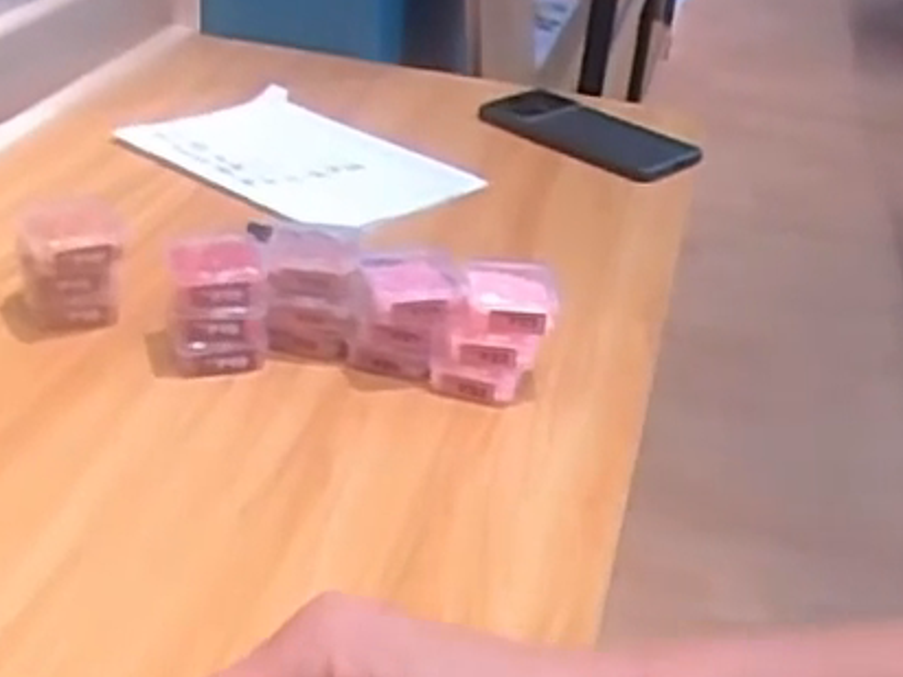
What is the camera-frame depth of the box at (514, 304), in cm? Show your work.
Opposite edges: (460, 299), (558, 299)
True size parallel to the image plane: about 4.8 cm
Size in the image = 558 - 460 = 98 px
Focal length: about 1290 px
Distance from the camera = focal length * true size / size in the image = 1290 * 4.8 / 98 = 63.2 cm
